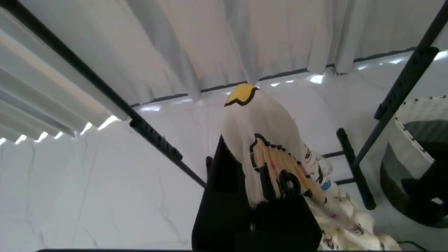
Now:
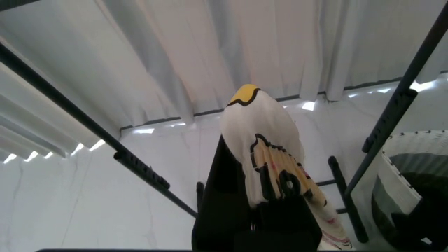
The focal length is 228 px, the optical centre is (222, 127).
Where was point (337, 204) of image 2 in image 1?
[345, 175]
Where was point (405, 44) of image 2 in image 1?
[421, 10]
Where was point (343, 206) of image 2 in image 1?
[351, 176]
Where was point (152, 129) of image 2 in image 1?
[160, 107]
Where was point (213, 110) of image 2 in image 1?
[220, 86]
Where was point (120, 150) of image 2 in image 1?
[135, 118]
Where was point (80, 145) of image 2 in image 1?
[89, 124]
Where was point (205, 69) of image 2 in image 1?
[211, 43]
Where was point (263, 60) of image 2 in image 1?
[271, 32]
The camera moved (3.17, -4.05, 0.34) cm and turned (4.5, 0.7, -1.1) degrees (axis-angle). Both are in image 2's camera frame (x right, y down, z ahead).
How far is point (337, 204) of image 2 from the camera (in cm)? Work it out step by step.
In image 1: (345, 175)
Lens distortion: small
Without the rotation = (345, 175) rotated by (-4.5, -0.7, 1.1) degrees = (343, 196)
Parallax in y = 196 - 204 = -8 px, too small to triangulate
Estimated depth ≈ 107.4 cm
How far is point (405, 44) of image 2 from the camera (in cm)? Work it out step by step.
In image 1: (421, 10)
Lens distortion: small
Without the rotation = (421, 10) rotated by (-4.5, -0.7, 1.1) degrees = (411, 36)
Parallax in y = 36 - 44 = -8 px, too small to triangulate
Estimated depth ≈ 118.5 cm
